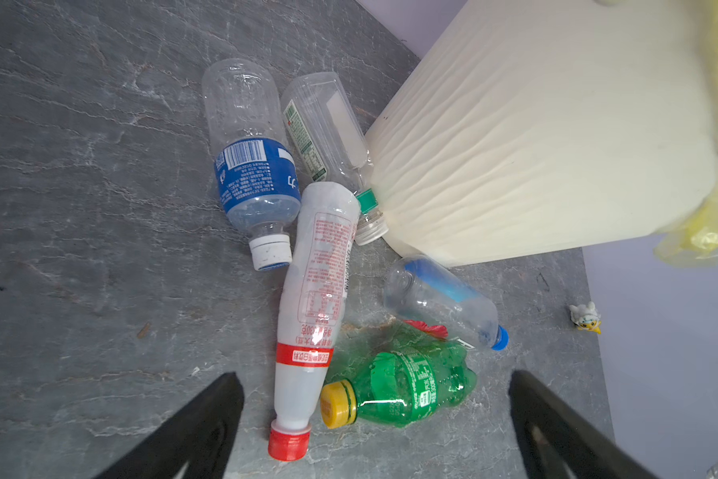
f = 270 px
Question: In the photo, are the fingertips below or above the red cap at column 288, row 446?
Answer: above

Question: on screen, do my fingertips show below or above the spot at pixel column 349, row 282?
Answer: below

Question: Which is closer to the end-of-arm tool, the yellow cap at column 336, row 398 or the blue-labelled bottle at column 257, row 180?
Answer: the yellow cap

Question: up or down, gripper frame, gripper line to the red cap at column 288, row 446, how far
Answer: down by 132mm

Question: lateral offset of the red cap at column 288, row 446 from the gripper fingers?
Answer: left by 59mm

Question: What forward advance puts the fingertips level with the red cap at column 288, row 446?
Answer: 52mm

